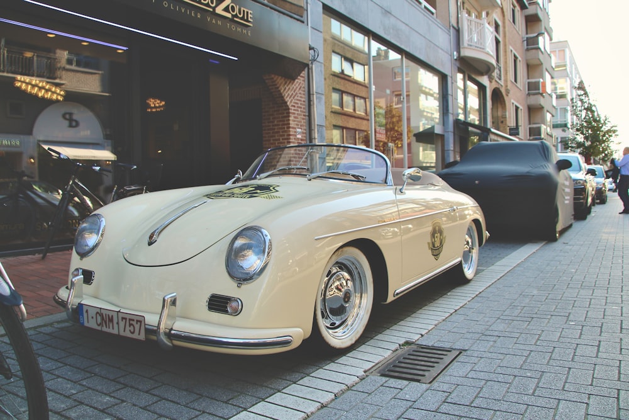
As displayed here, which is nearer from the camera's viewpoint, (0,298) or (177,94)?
(0,298)

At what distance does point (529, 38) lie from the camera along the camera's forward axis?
118 ft

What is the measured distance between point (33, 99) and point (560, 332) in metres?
6.80

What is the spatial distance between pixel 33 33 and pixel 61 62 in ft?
1.77

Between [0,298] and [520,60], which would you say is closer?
[0,298]

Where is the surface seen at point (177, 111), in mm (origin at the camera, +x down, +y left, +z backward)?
(-1703, 2370, -8531)

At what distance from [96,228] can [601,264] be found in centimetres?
569

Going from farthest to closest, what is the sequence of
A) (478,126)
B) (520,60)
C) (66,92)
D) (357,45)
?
(520,60) → (478,126) → (357,45) → (66,92)

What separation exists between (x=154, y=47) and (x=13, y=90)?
2152 mm

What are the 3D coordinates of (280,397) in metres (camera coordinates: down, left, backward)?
(0.94, 0.17, -2.48)

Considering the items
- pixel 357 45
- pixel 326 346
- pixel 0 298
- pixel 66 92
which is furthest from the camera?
pixel 357 45

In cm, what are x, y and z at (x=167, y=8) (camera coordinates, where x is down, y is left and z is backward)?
(-284, 207, -697)

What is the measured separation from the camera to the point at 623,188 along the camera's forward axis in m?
13.6

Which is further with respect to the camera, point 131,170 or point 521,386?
point 131,170

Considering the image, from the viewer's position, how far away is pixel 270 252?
2543mm

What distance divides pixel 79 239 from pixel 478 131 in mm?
20636

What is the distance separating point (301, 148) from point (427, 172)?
139cm

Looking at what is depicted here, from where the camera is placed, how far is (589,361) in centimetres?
290

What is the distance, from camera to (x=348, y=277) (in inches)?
124

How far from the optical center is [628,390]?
2.49m

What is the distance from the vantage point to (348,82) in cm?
1193

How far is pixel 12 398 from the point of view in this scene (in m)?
1.65

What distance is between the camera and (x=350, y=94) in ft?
39.3
